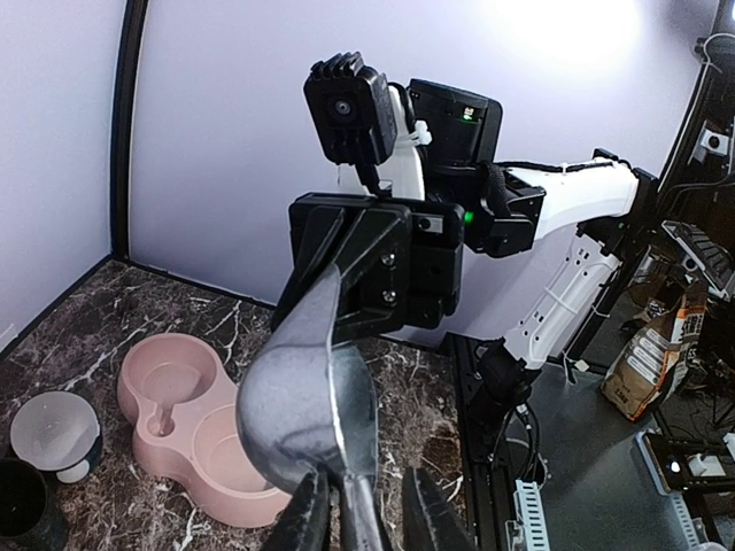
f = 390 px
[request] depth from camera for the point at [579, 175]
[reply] Roughly 13.8 inches.
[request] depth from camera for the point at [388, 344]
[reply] Roughly 28.1 inches.
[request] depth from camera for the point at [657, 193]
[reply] Roughly 14.6 inches.
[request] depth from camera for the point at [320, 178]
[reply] Roughly 26.1 inches.
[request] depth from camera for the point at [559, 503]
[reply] Roughly 18.7 inches.
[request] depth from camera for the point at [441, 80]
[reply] Roughly 22.1 inches.
